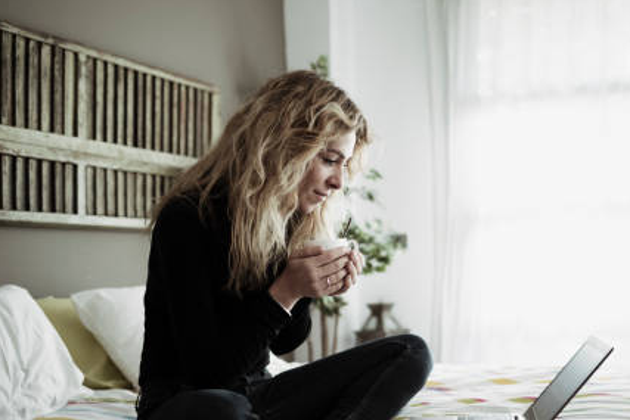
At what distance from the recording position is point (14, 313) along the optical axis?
181cm

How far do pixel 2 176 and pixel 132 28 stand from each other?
0.89 metres

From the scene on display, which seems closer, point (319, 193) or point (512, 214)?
point (319, 193)

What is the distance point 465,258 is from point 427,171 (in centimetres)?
59

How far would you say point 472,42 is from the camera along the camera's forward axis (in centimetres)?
382

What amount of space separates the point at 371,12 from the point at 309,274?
10.3 ft

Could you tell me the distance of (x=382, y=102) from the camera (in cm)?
423

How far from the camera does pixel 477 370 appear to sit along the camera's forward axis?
2.12m

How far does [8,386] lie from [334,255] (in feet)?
2.64

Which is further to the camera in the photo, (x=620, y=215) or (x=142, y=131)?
(x=620, y=215)

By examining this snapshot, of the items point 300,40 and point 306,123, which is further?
point 300,40

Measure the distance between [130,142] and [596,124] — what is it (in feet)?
7.35

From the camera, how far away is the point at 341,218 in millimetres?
1938

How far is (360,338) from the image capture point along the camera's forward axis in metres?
3.66

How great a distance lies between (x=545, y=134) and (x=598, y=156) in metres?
0.29

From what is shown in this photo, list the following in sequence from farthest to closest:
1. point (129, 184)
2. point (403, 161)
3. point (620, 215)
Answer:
1. point (403, 161)
2. point (620, 215)
3. point (129, 184)

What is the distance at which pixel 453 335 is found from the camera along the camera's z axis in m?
3.75

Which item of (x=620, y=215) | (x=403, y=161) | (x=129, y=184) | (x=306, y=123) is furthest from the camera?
(x=403, y=161)

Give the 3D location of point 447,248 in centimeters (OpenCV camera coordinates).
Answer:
(70, 20, 380)

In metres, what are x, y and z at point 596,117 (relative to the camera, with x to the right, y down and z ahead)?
(1.40, -0.46, 3.56)

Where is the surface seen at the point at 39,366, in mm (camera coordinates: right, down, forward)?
(-666, 379, 1782)

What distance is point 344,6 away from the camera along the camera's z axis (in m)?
4.07

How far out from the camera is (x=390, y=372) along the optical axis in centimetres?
155
